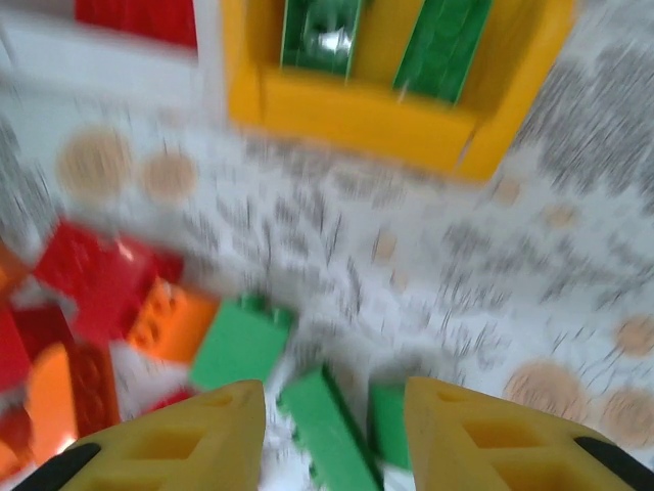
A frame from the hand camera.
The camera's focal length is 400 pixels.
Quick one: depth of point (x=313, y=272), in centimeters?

Approximately 20.2cm.

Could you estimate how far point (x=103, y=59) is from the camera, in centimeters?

About 17.5cm from the camera.

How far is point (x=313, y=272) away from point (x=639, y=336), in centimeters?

Somewhere around 16.2cm.

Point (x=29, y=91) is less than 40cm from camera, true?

yes

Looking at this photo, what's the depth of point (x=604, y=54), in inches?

Its depth is about 8.1in.

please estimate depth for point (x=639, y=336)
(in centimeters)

Maybe 19.1cm.

